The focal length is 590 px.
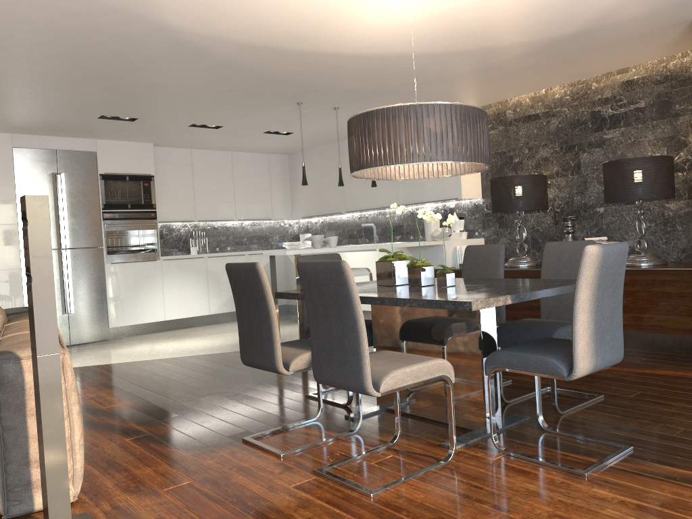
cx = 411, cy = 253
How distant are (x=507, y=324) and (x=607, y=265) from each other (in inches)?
44.2

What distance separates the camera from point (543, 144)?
639 centimetres

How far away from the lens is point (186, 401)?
13.6 ft

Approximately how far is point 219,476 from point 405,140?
71.9 inches

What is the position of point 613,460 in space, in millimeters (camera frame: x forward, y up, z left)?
(2631, -916, -895)

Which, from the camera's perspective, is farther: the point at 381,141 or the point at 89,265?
the point at 89,265

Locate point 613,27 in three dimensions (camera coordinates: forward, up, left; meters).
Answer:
(4.36, 1.66, -1.48)

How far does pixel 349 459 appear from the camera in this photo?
2.79m

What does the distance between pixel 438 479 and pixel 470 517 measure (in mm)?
377

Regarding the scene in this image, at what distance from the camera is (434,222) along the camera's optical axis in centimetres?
358

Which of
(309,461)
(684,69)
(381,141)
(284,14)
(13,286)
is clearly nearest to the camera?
(309,461)

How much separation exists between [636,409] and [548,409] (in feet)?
1.60

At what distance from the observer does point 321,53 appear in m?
4.56

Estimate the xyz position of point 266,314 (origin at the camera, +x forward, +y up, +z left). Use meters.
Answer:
(2.93, -0.30, 0.71)

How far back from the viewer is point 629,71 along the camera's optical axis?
5.65m

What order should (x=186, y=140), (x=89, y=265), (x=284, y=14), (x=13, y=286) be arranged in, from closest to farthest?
(x=284, y=14), (x=13, y=286), (x=89, y=265), (x=186, y=140)

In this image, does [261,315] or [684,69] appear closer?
[261,315]

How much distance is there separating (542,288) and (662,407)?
3.92 ft

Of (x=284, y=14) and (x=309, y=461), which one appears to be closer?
(x=309, y=461)

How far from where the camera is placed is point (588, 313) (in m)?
2.52

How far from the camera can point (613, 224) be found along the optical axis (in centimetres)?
586

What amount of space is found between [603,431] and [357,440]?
127 cm

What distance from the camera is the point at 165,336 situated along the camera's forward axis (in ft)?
24.5
